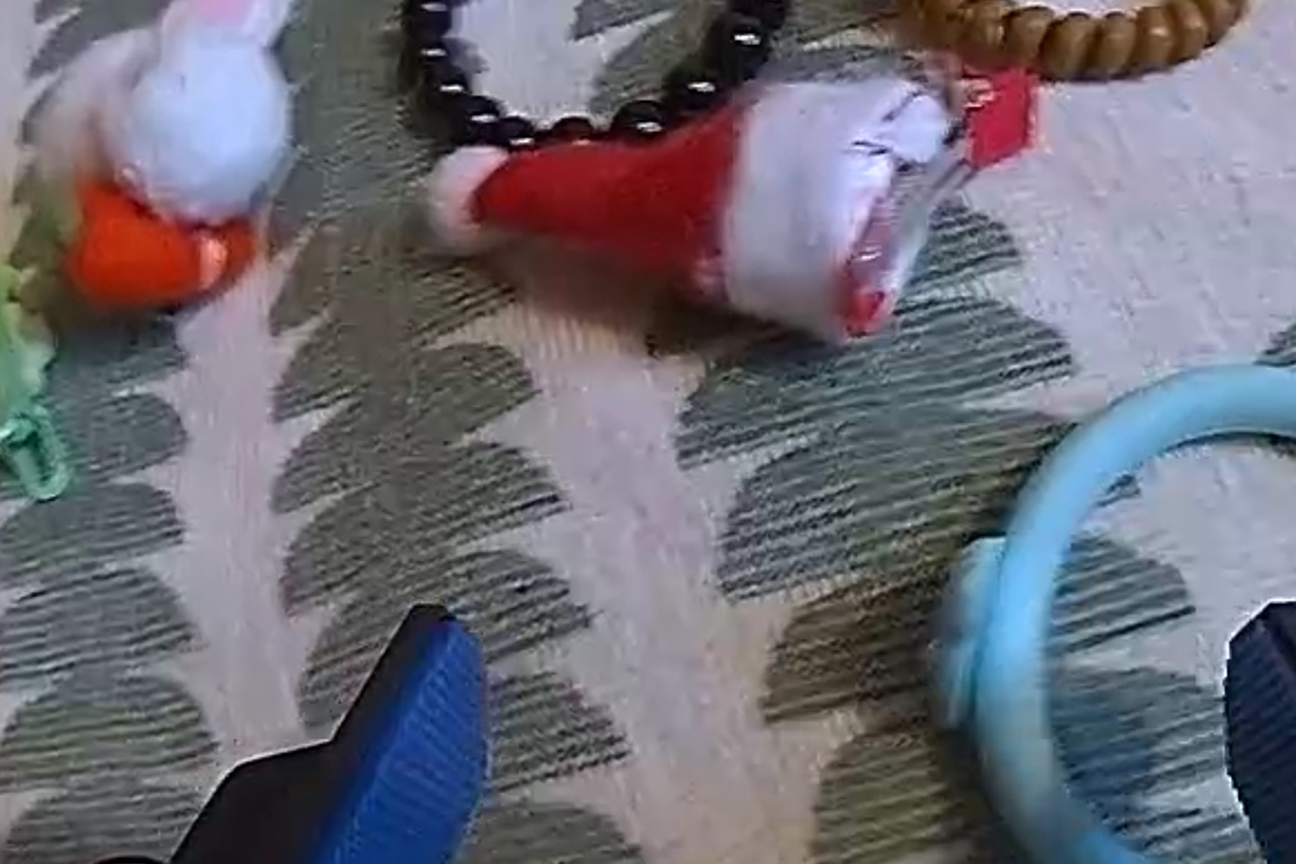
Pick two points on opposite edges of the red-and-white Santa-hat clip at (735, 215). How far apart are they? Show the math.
Physical span ≈ 2.4 cm
Endpoints: (726, 105), (744, 315)
Span in pixels = √((744 − 726)² + (315 − 105)²) = 211 px
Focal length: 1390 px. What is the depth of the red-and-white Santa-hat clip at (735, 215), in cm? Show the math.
Depth = focal length × physical span / span in pixels = 1390 × 2.4 / 211 = 15.8 cm
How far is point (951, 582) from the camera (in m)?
0.14
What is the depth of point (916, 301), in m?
0.17
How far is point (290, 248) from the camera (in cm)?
20.6
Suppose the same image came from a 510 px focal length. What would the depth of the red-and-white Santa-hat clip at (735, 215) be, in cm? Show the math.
Depth = focal length × physical span / span in pixels = 510 × 2.4 / 211 = 5.8 cm
